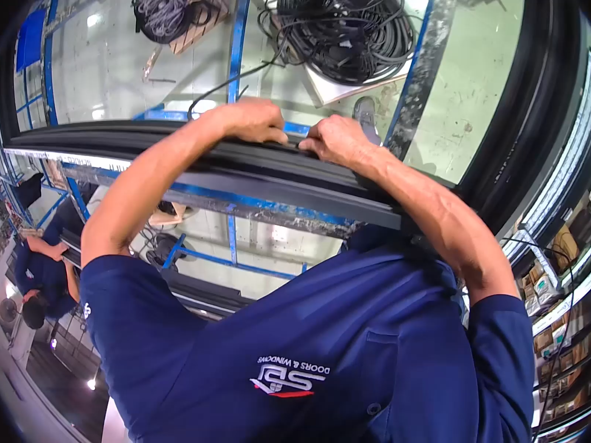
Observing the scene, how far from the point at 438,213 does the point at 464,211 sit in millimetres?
34

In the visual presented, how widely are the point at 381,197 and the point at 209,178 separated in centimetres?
25.7

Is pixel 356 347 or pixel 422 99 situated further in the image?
pixel 422 99

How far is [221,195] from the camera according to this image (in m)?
0.527

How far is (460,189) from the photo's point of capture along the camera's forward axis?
386 millimetres

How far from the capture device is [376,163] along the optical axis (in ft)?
0.957

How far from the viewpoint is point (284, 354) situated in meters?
0.175

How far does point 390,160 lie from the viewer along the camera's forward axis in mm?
289

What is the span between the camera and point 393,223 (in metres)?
0.314

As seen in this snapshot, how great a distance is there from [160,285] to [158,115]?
3.992ft

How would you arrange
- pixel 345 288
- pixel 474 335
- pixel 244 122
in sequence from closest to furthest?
1. pixel 474 335
2. pixel 345 288
3. pixel 244 122

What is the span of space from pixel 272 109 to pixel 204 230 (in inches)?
67.27

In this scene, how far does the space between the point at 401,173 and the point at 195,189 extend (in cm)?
46.2

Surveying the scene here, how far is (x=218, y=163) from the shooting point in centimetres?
32.2

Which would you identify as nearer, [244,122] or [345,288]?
[345,288]

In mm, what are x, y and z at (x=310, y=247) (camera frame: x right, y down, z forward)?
(118, 204, 1799)

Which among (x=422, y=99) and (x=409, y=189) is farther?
(x=422, y=99)

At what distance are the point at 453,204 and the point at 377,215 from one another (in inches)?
4.49

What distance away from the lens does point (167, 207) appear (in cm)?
153.6

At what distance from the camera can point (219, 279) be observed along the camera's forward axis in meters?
2.319

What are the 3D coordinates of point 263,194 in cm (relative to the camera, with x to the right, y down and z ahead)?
(-4.4, -3.7, 31.4)

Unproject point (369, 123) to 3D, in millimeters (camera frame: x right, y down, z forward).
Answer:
(365, -490, 1011)

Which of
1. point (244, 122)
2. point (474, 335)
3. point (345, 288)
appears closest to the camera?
point (474, 335)
